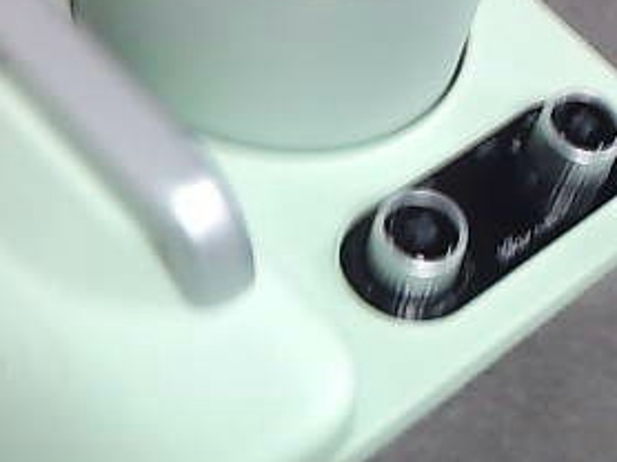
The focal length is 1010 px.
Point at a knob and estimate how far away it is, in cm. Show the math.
Location: (575, 136)
Edge pixels: (538, 215), (597, 97)
Apparent size = √((597 − 538)² + (215 − 97)²) = 132 px
True size ≈ 5.1 cm
Distance = focal length × true size ÷ apparent size = 1010 × 5.1 ÷ 132 = 39.0 cm
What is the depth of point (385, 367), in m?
0.338
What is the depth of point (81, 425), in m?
0.275
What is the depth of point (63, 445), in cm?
27.2
